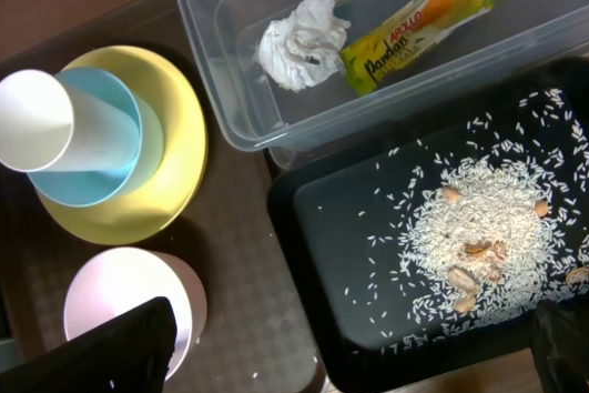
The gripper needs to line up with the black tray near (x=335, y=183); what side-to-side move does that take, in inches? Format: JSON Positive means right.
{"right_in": -0.5}
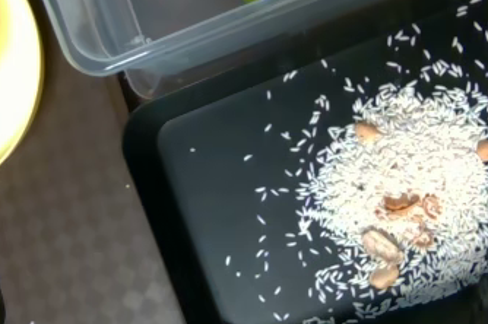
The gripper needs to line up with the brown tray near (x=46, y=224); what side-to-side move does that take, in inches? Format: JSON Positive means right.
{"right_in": -5.2}
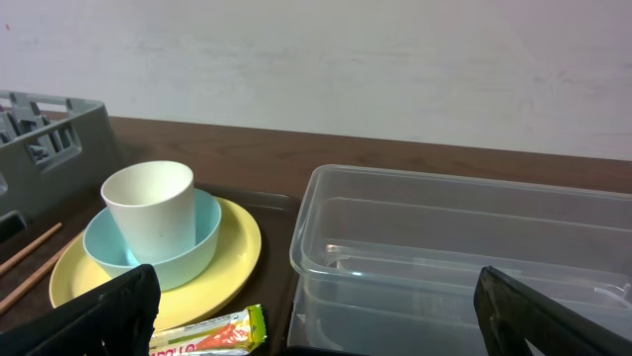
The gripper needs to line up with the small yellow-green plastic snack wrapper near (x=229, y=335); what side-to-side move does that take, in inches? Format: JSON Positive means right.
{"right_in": -2.5}
